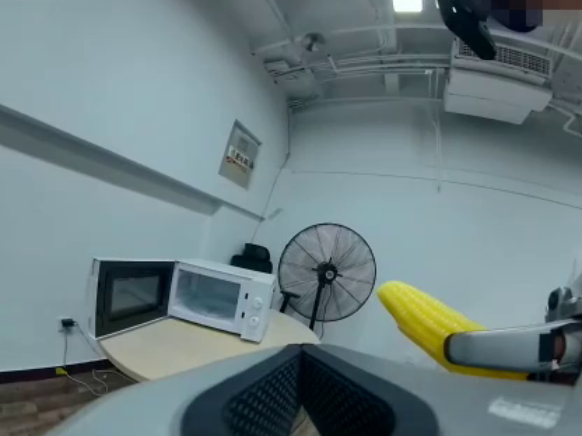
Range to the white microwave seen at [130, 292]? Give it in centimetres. 60.2 cm
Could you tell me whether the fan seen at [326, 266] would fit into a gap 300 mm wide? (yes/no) no
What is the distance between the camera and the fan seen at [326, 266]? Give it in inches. 65.4 in
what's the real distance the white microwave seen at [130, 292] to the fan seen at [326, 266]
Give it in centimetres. 133.0 cm
